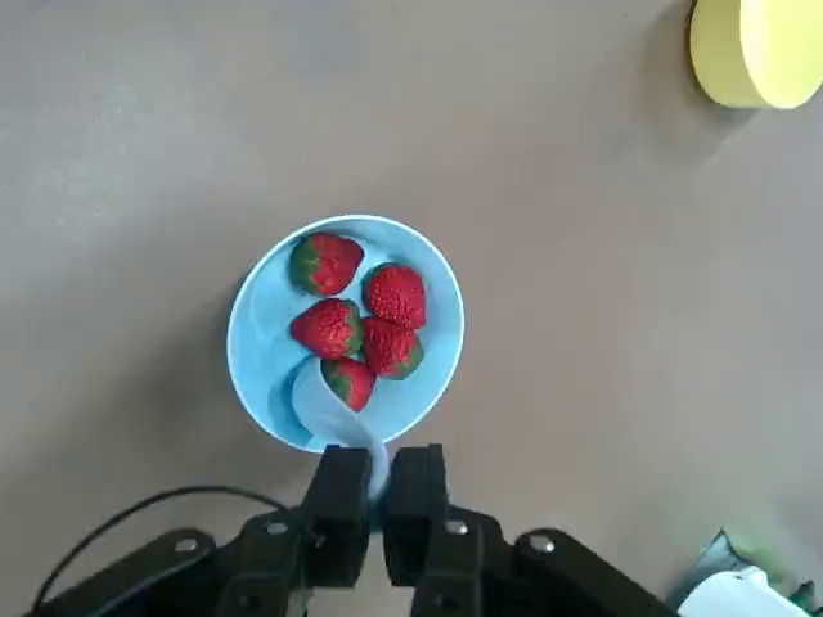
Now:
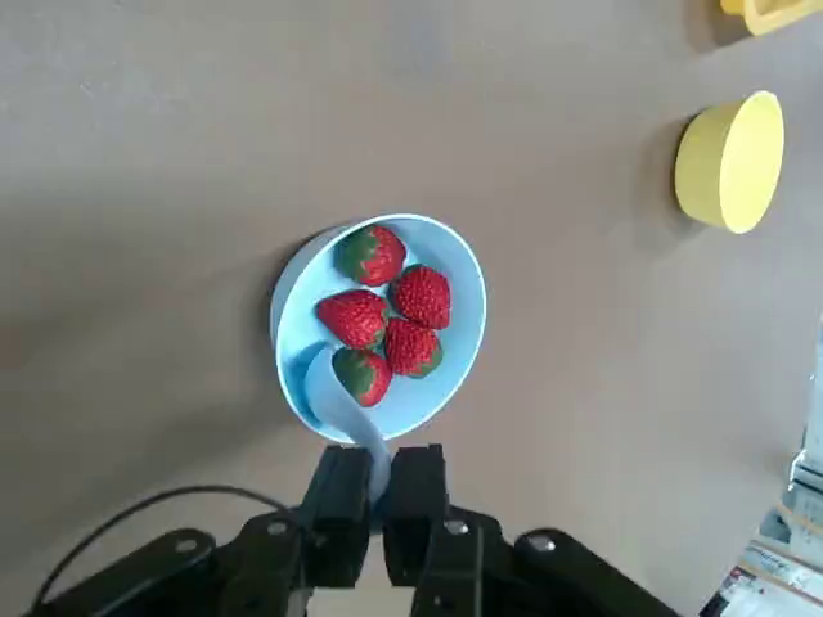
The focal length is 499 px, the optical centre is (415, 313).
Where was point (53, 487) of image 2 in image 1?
[96, 541]
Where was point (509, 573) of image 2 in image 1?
on the gripper
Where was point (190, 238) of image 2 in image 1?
[146, 297]
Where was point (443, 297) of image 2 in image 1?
[408, 288]
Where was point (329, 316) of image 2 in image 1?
[304, 332]
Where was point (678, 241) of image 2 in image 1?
[719, 138]
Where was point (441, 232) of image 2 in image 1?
[382, 224]
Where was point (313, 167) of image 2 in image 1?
[245, 195]
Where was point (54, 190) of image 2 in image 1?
[8, 291]
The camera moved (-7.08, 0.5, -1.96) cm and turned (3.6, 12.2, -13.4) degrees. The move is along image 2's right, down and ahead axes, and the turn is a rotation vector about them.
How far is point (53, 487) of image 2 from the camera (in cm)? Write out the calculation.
Match in image 1: (96, 541)
Lens distortion: small
Without the rotation = (96, 541) rotated by (-3.6, -12.2, 13.4) degrees = (-158, 517)
Shift in x = -158 − 53 = -211 px
Pixels from centre = -158 − 415 = -573 px
Depth = (focal length × move right − pixels from centre × move ahead) / shift = (499 × (-7.08) − (-573) × (-1.96)) / (-211) = (-3532.92 − 1123.08) / (-211) = -4656 / (-211) = 22.1 cm
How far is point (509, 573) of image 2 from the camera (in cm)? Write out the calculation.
Match in image 1: it moves with the camera, so can't triangulate
Estimated depth ≈ 9.8 cm
